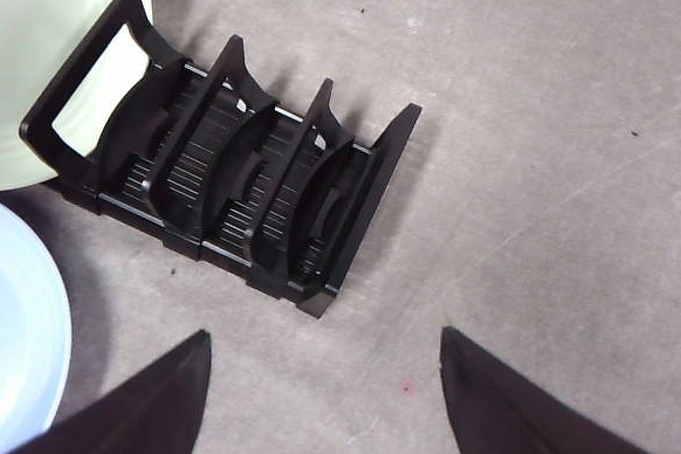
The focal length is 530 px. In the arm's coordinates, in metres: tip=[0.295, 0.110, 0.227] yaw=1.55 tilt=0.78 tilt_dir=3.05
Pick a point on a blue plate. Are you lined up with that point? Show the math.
Blue plate: pixel (5, 303)
Spot straight below the gripper: (298, 405)
Gap right in the picture ≈ -0.170 m
Gap up in the picture ≈ 0.051 m
Picture right, in the arm's axes = (cos(yaw), sin(yaw)) = (cos(1.55), sin(1.55)) = (0.021, 1.000)
Picture up, in the arm's axes = (-sin(yaw), cos(yaw)) = (-1.000, 0.021)
Move = gap right × picture right + gap up × picture up = -0.170 × (0.021, 1.000) + 0.051 × (-1.000, 0.021) = (-0.055, -0.169) m
Goal = tip + move = (0.295, 0.110) + (-0.055, -0.169) = (0.240, -0.059) m
Distance to move = √((-0.055)² + (-0.169)²) = 0.178 m
Lined up (within 0.02 m)? 0.178 ≥ 0.02, so no
